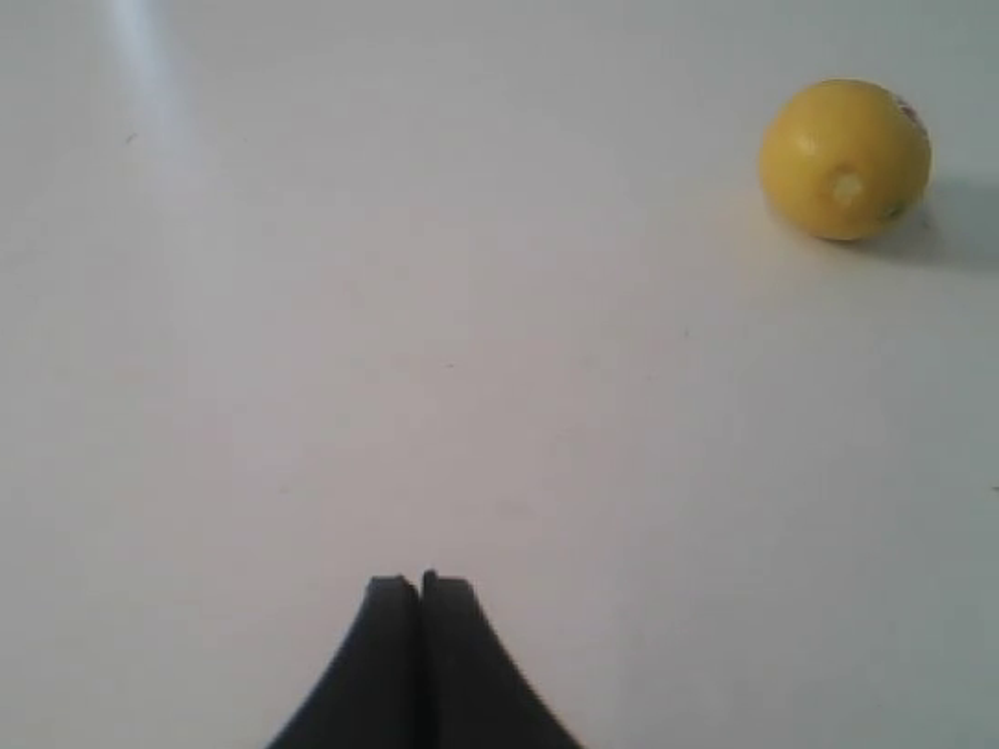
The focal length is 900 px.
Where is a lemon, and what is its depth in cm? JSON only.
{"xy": [846, 155], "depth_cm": 33.5}
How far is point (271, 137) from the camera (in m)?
0.45
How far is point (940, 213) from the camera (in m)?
0.38
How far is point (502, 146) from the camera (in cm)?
43.4
